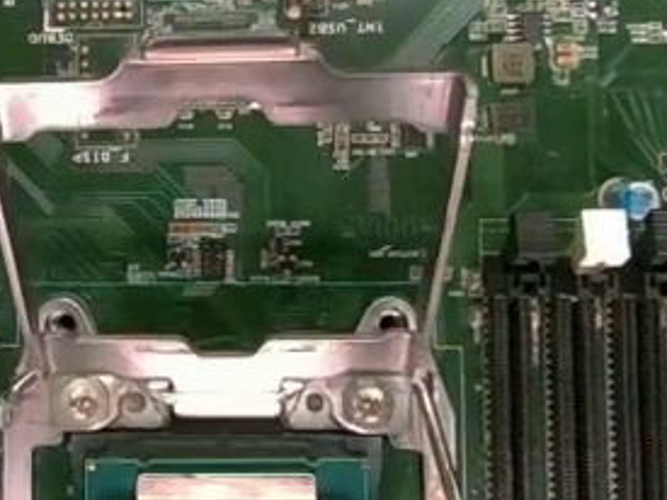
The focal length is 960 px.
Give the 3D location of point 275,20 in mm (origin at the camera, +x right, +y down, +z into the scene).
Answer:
(-10, -40, 166)

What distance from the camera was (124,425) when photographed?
0.520 feet

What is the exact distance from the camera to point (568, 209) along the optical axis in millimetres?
171

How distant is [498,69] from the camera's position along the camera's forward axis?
16.8 cm

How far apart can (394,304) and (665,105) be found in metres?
0.057

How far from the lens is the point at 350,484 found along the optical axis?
0.510 ft

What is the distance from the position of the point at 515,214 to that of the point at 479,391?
32mm

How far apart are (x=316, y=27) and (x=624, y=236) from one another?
0.060 meters

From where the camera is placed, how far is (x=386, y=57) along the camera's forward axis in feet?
0.551

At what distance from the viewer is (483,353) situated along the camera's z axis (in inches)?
6.63

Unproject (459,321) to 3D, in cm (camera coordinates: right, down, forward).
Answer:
(2.0, 1.2, 16.9)

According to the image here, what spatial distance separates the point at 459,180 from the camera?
0.169 m

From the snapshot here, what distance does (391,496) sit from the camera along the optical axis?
16.5 centimetres

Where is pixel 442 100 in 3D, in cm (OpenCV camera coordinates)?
(1.8, -2.6, 16.9)

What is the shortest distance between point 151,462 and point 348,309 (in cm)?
4.2

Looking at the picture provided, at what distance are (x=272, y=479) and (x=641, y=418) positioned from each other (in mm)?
62

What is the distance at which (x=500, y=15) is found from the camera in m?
0.170

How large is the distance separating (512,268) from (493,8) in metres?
0.045
